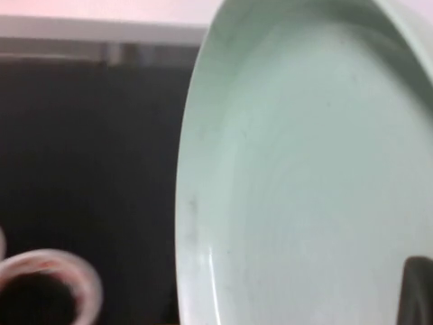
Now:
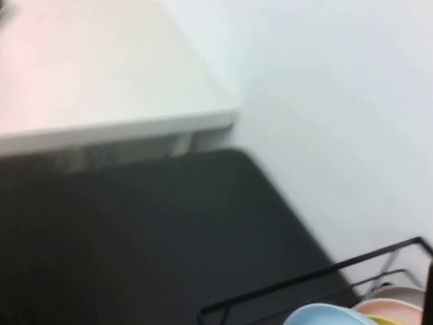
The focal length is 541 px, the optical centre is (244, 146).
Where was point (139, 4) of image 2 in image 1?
out of view
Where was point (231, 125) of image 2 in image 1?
hidden
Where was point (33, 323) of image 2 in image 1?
[27, 203]
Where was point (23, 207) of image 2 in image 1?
[32, 88]
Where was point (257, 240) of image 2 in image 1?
hidden
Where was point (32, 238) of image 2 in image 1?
[37, 120]
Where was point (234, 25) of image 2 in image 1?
out of view
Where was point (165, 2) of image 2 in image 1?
out of view
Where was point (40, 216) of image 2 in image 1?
[49, 100]
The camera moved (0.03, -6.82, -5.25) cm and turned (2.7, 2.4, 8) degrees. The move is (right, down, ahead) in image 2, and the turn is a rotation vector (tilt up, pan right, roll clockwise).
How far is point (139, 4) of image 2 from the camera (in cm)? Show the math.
In image 1: out of view, so can't triangulate
Depth ≈ 102.4 cm
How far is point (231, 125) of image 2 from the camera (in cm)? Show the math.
In image 1: hidden, so can't triangulate
Depth ≈ 89.9 cm
